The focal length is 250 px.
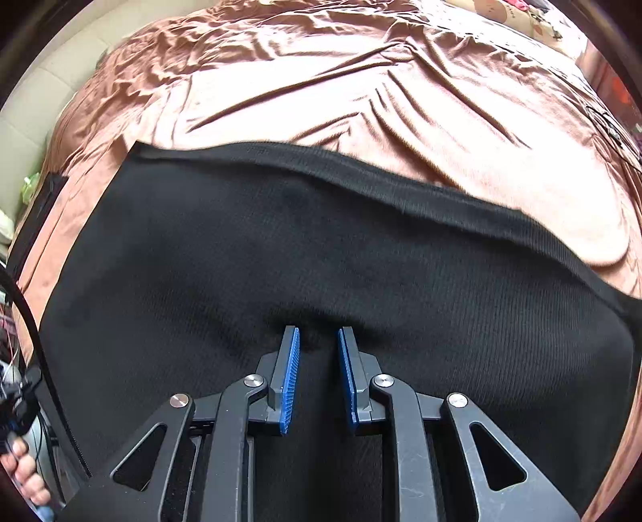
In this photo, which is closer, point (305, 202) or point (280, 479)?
point (280, 479)

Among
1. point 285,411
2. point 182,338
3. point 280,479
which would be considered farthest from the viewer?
point 182,338

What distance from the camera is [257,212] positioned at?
14.6cm

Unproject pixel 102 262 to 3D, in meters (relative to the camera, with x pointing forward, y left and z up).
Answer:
(0.165, 0.194, 0.009)

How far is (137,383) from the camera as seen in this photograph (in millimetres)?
125

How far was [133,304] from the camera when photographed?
5.82 inches

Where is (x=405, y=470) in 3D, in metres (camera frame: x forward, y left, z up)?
(0.041, -0.019, -0.044)

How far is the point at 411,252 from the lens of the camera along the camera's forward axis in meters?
0.124

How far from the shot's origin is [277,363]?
86 millimetres

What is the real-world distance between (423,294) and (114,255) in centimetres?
23.4

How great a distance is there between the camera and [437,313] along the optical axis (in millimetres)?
111

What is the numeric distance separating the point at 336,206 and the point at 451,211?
0.066 metres

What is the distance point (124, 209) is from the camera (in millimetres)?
181

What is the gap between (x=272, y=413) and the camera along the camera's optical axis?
65mm

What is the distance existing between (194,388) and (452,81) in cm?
35.7

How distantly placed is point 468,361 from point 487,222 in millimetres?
76

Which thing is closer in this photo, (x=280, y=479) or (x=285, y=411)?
(x=285, y=411)
